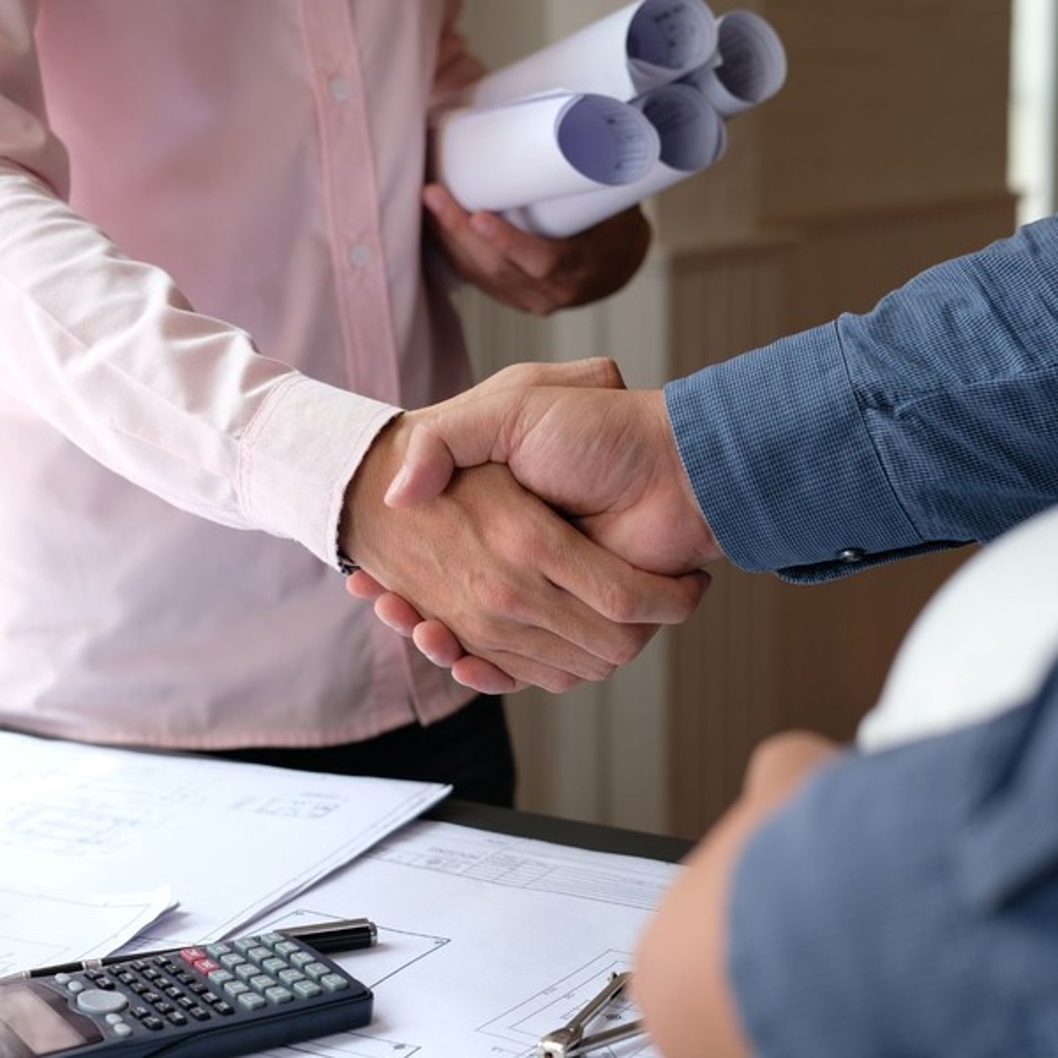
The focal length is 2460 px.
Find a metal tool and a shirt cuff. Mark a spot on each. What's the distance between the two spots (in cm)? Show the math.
Metal tool: at (581, 1021), depth ≈ 112.0 cm
Shirt cuff: at (789, 461), depth ≈ 138.4 cm
Offset in the image plane ≈ 29.0 cm
Depth offset = 138.4 − 112.0 = 26.4 cm
Distance = √(offset in the image plane² + depth offset²) = √(29.0² + 26.4²) = 39.2 cm
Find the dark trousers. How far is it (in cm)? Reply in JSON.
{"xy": [422, 755], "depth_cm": 167.8}
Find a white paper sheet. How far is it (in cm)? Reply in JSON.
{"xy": [484, 940], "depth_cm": 121.4}
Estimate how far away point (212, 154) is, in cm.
156.0
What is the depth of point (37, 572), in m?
1.575
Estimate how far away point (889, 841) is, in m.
0.813
